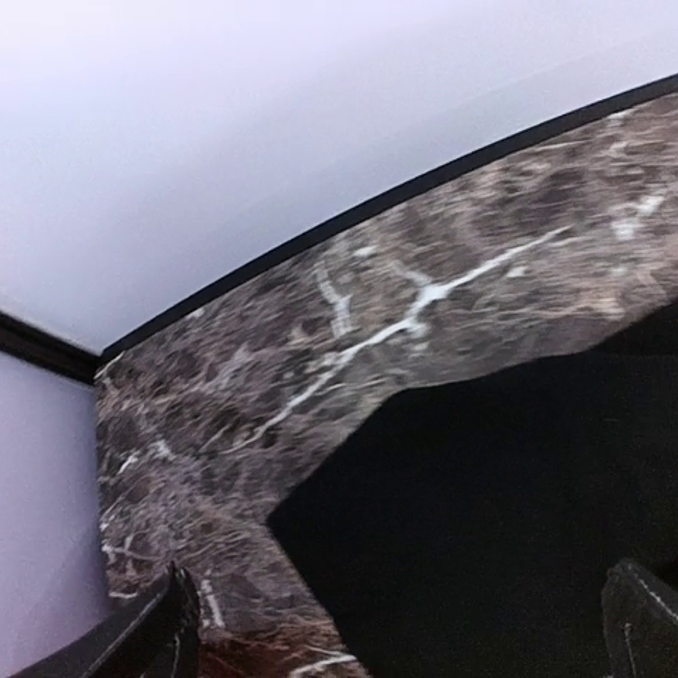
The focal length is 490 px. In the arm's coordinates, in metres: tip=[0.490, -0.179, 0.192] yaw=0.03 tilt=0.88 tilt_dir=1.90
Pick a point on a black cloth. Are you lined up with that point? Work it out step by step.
Black cloth: at (458, 533)
Spot straight below the gripper: (512, 557)
Offset right in the image ≈ -0.031 m
Offset up in the image ≈ 0.016 m
Image right, in the arm's axes = (cos(yaw), sin(yaw)) = (cos(0.03), sin(0.03)) = (1.000, 0.030)
Image up, in the arm's axes = (-sin(yaw), cos(yaw)) = (-0.030, 1.000)
Move = offset right × image right + offset up × image up = -0.031 × (1.000, 0.030) + 0.016 × (-0.030, 1.000) = (-0.031, 0.015) m
New position = tip + move = (0.490, -0.179) + (-0.031, 0.015) = (0.459, -0.164) m
Length of the move = √((-0.031)² + 0.015²) = 0.034 m
Lined up (within 0.02 m)? 0.034 ≥ 0.02, so no
